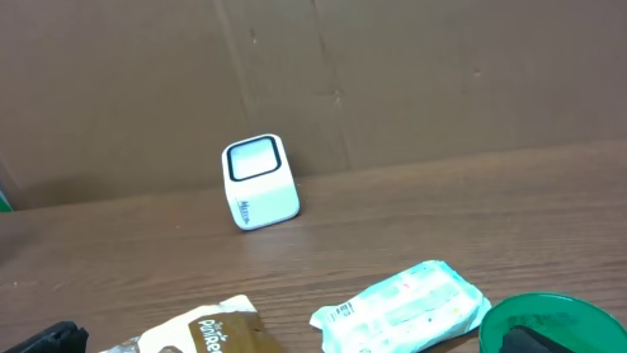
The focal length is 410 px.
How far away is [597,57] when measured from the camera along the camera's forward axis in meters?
0.499

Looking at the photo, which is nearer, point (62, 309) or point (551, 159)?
point (62, 309)

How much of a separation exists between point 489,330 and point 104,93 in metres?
0.719

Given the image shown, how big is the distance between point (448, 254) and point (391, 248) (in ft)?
0.195

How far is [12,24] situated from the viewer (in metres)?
0.708

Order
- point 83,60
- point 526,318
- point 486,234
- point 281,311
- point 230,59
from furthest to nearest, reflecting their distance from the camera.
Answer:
point 83,60
point 230,59
point 486,234
point 281,311
point 526,318

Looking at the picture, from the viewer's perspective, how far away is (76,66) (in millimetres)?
709

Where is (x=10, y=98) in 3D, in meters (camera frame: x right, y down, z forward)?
(-0.588, -0.152, 0.785)

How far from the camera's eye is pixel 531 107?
542 millimetres

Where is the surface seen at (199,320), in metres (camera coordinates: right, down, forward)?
(-0.099, 0.126, 0.351)

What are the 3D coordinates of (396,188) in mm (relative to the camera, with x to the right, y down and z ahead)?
(111, 16, 554)

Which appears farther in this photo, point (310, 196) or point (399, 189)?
point (310, 196)

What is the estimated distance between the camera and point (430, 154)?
60.6 centimetres

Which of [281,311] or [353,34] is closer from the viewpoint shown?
[281,311]

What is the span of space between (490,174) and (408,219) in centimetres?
13.4

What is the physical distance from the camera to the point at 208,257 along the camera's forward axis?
0.505 meters

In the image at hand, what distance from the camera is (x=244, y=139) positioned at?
0.678 metres

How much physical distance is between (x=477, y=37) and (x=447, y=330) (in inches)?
14.96

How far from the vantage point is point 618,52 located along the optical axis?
19.36 inches

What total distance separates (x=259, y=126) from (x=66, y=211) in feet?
1.490

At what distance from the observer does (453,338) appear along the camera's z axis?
30.9 cm

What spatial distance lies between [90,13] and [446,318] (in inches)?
26.75

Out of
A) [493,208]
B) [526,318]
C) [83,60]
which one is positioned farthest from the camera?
[83,60]
